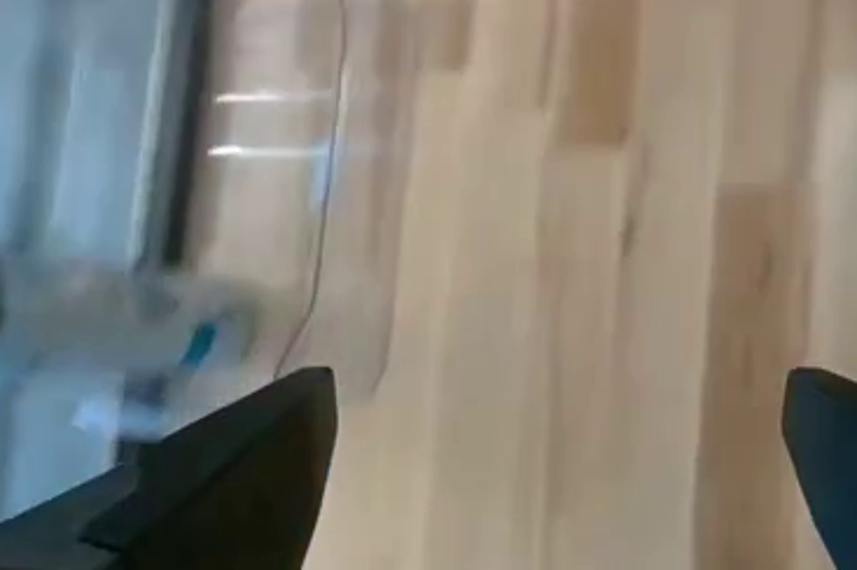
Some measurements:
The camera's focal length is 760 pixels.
To center on the silvery soda can at pixel (22, 314), the arm must translate left.
Counting only the direction the gripper points, the silvery soda can at pixel (22, 314) is ahead of the jaw tips by 17.6cm.
